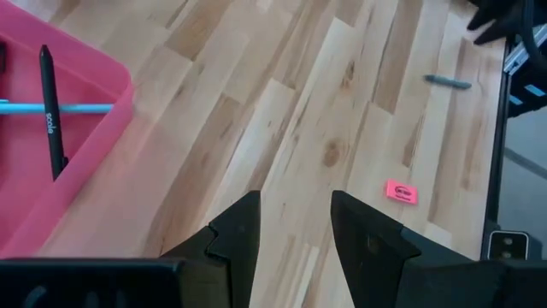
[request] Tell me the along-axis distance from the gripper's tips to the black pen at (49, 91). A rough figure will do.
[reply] Moving straight along its axis, the tool tip reaches the level of the black pen at (49, 91) after 16 centimetres.
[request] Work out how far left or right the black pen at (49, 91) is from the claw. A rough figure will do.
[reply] Measured left/right from the fingertips, the black pen at (49, 91) sits 22 centimetres to the left.
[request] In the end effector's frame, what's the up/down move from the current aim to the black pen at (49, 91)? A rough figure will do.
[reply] On the wrist cam picture, the black pen at (49, 91) is away from where the fingers aim, vertically, by 3 centimetres up.
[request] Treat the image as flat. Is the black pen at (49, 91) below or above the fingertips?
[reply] The black pen at (49, 91) appears above the fingertips in the image.
